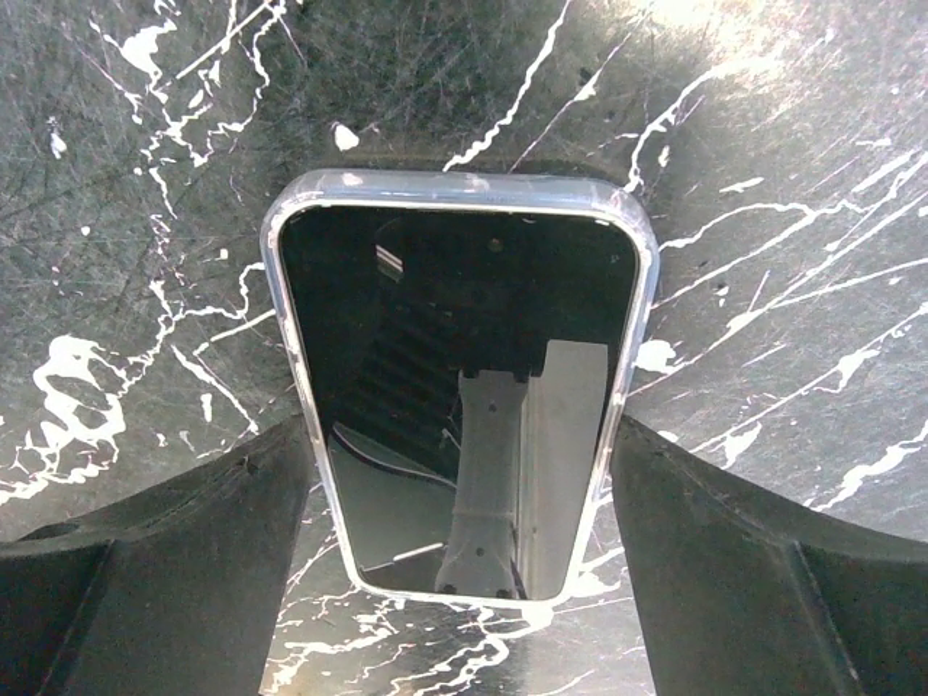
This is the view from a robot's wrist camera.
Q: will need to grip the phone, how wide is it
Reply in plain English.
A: A gripper closing on the phone needs an opening of about 7.8 centimeters.
